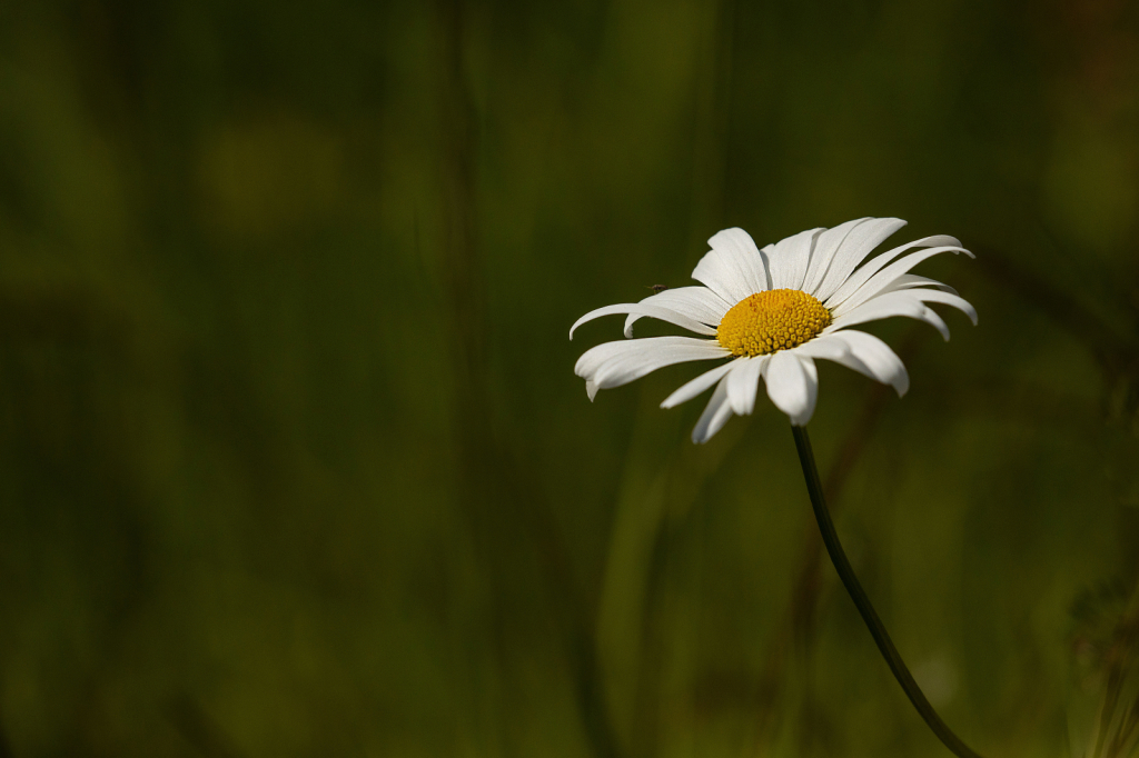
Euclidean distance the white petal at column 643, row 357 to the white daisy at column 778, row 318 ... 2 cm.
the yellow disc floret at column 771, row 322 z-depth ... 11 cm.
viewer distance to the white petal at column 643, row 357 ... 11 cm.
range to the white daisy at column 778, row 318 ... 11 cm.
